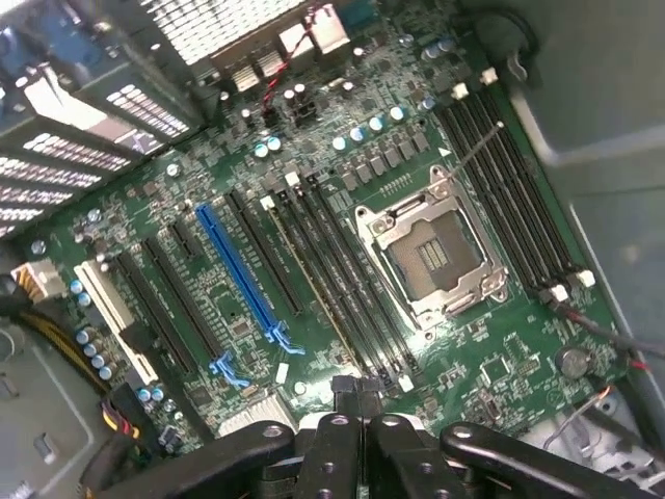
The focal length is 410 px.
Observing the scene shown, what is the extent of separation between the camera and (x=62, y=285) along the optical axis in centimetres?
26.1

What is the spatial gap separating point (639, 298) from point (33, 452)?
1.161 feet

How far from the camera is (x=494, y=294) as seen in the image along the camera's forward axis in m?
0.28

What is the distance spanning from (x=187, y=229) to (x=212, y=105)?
80 mm

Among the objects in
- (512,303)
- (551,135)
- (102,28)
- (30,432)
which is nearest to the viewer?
(102,28)

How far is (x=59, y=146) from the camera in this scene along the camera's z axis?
182mm

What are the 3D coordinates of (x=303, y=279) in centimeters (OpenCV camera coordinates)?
(-1.8, 1.6, 27.1)

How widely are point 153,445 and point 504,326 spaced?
24.5 cm

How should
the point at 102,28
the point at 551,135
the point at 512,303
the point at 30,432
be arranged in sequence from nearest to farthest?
the point at 102,28, the point at 30,432, the point at 551,135, the point at 512,303

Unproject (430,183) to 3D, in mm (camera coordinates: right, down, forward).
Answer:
(65, -47, 268)

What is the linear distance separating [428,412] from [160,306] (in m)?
0.20

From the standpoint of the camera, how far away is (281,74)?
25.1cm

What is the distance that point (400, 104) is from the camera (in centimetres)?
26.4

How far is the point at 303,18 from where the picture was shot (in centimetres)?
22.9

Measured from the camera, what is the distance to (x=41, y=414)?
0.727 feet

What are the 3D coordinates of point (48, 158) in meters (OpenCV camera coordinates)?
(-0.132, -0.045, 0.188)

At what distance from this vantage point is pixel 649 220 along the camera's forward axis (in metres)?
0.21

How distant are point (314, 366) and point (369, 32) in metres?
0.22

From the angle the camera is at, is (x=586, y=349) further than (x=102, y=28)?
Yes

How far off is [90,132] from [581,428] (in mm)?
375

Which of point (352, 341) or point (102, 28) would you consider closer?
point (102, 28)

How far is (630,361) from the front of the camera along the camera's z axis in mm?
273

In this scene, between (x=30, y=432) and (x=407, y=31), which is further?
(x=407, y=31)
